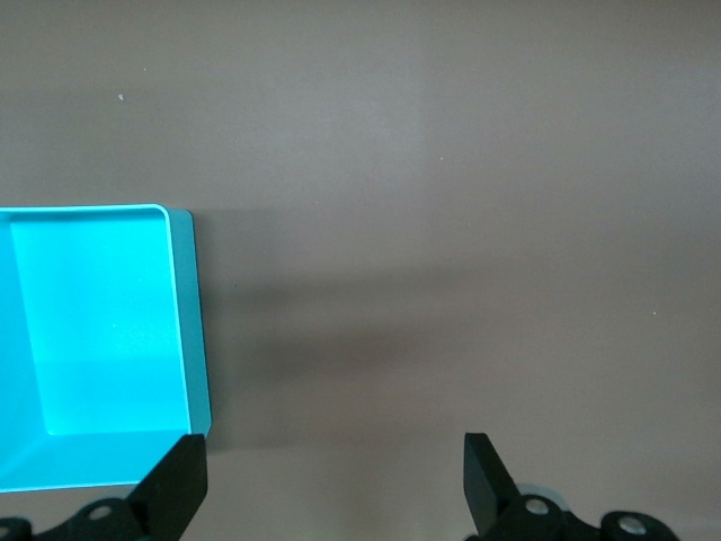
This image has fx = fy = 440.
Q: Compare the depth of the spot at pixel <255, 149> and the spot at pixel <480, 398>. Which is farther?
A: spot at pixel <480, 398>
Q: How far would I have to move to get from the spot at pixel <480, 398> to the spot at pixel <696, 201> in a straight line? Report lengths in millimetres. Leave out the unit.
A: 392
Q: Checking: how far is the spot at pixel <385, 83> from my camera right now? Report lengths in millimetres. Leave out the unit.
A: 523
Q: What is the depth value of the spot at pixel <473, 91>? Report lengths in millimetres. Leave out the unit.
A: 531
